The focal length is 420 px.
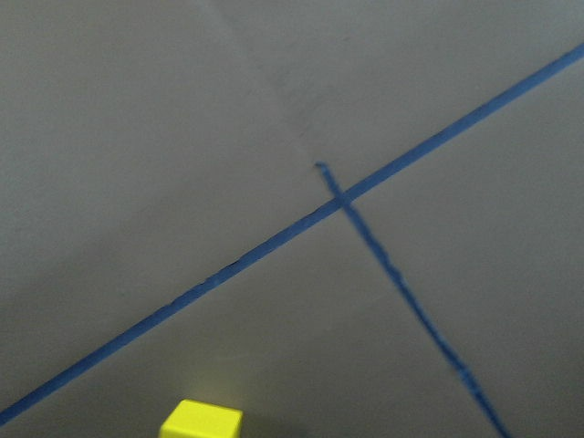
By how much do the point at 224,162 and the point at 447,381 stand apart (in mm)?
246

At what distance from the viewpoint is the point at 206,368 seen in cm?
33.9

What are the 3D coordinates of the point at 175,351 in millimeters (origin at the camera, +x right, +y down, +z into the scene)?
(-94, 105, 341)

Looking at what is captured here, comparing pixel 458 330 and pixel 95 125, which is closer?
pixel 458 330

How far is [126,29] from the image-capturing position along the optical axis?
0.354 meters

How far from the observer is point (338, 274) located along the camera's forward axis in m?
0.336

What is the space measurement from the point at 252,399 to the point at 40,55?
0.335 meters

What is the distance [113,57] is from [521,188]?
346 millimetres

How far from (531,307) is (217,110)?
0.292m

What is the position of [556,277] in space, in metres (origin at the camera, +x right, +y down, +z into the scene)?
(0.203, 0.043, 0.326)

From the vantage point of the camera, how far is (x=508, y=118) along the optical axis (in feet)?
1.092

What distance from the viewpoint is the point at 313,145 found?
34.0 cm

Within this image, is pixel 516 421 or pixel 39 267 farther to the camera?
pixel 39 267

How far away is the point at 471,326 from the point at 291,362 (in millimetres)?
143

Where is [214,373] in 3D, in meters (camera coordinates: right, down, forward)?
(-0.062, 0.121, 0.338)

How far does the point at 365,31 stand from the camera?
1.122 feet

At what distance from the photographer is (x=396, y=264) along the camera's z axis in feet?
1.095

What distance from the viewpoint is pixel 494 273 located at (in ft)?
1.080

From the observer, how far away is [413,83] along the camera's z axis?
33.8cm

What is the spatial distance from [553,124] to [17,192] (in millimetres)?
437
